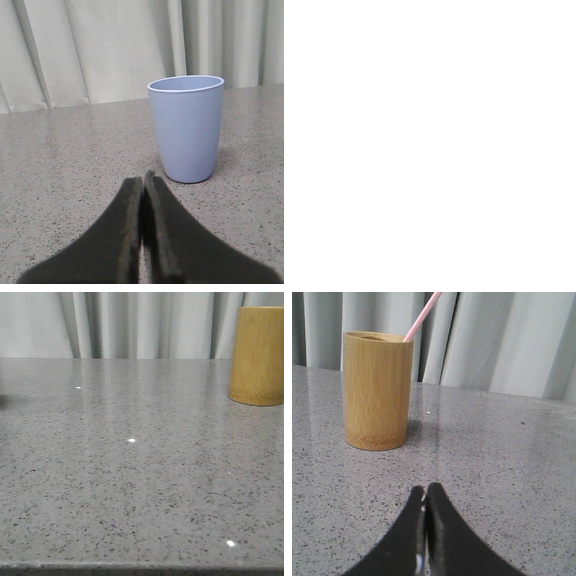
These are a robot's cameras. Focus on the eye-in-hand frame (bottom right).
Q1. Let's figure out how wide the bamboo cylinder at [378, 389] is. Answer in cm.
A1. I'd put it at 8 cm.

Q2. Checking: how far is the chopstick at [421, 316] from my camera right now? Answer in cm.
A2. Its depth is about 33 cm.

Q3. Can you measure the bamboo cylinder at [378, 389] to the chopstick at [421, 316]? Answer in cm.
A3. About 10 cm apart.

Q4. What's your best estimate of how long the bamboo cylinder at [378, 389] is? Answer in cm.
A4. Maybe 15 cm.

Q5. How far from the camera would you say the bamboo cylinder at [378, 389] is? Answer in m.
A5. Estimated at 0.31 m.

